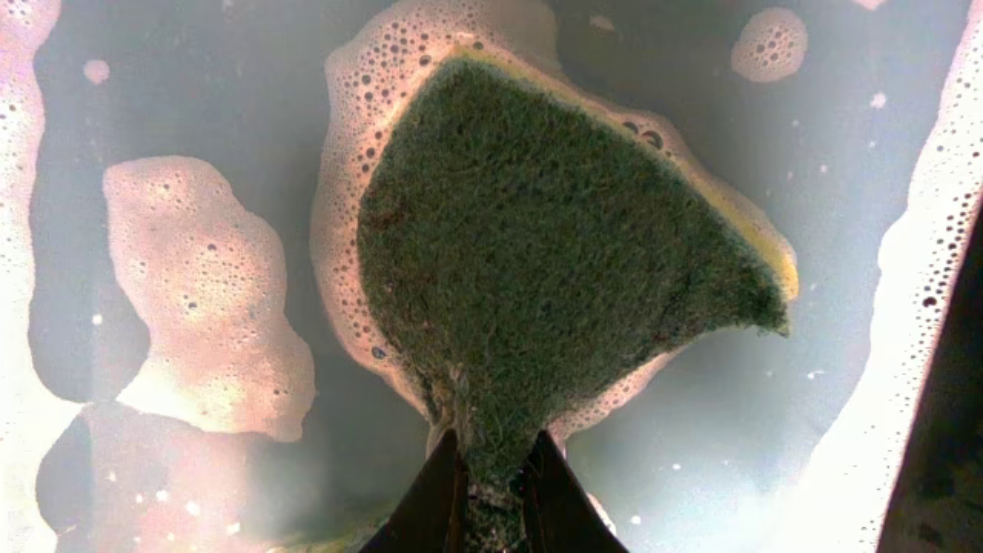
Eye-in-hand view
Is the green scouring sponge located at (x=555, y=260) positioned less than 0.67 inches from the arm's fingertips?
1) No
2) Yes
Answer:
1) No
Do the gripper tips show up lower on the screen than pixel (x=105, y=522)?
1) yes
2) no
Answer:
2) no
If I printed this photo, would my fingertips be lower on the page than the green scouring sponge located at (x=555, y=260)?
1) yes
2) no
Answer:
1) yes
